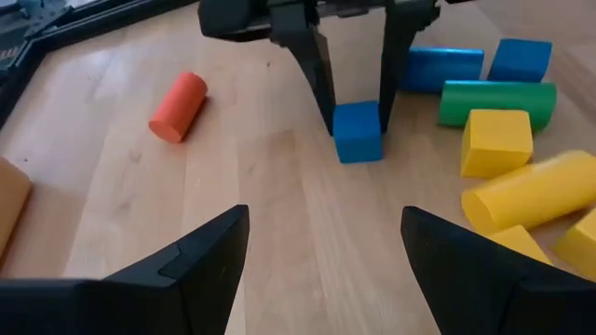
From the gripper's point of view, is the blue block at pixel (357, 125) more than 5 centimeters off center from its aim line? No
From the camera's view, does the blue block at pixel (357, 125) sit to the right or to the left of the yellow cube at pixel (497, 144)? Left
